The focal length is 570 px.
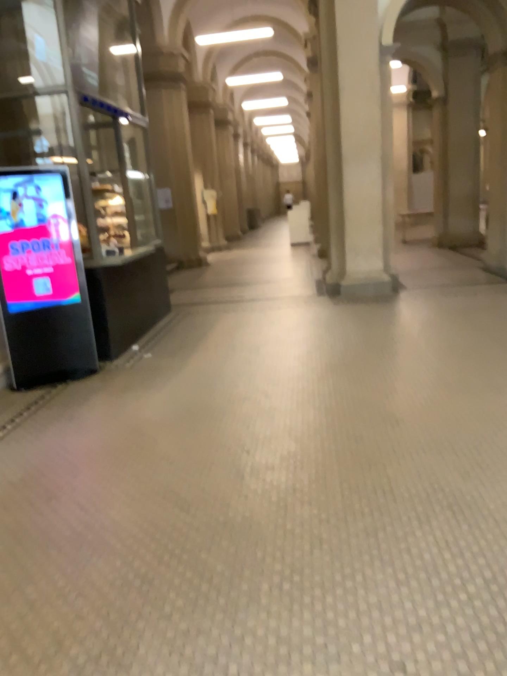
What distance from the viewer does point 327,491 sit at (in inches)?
110

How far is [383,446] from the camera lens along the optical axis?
3.22 metres

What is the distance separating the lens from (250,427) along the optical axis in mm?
3648

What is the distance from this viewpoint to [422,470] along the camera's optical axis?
2912mm

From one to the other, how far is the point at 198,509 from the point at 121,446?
38.8 inches

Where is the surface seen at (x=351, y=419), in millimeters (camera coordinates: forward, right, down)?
(3621, 620, 537)

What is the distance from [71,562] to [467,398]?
107 inches

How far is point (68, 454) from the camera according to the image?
3.48 meters

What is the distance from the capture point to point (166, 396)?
4363mm

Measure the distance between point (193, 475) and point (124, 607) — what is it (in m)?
1.03

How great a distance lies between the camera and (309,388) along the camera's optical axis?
4.26 metres

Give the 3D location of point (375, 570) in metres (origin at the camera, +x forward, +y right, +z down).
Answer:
(2.18, 0.46, 0.90)

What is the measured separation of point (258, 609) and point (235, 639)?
0.51 ft

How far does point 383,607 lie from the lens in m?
1.99

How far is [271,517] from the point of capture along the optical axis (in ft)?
8.56

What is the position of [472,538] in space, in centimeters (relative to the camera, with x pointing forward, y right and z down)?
(233, 90, 84)

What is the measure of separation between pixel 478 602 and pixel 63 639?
57.1 inches
